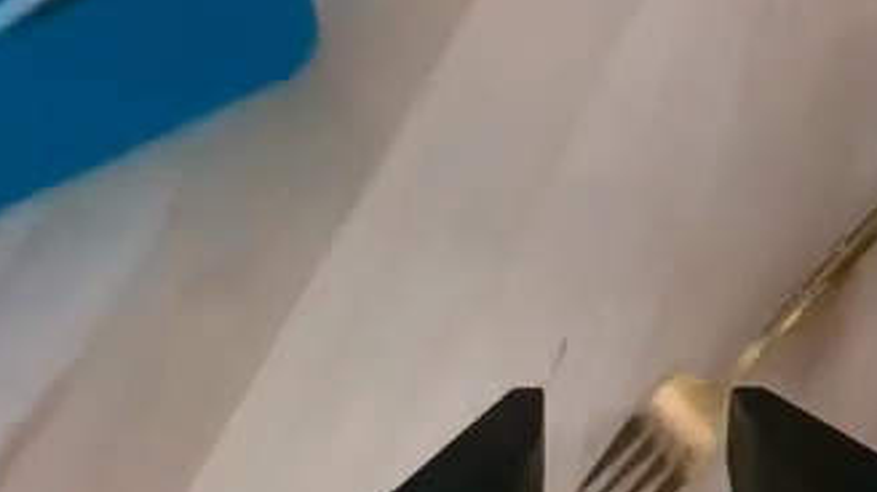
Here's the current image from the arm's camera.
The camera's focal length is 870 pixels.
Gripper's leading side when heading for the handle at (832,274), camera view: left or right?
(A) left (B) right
B

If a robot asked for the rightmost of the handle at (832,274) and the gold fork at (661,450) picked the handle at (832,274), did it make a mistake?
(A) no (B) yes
A

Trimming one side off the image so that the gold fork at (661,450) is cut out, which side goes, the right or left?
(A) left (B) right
B

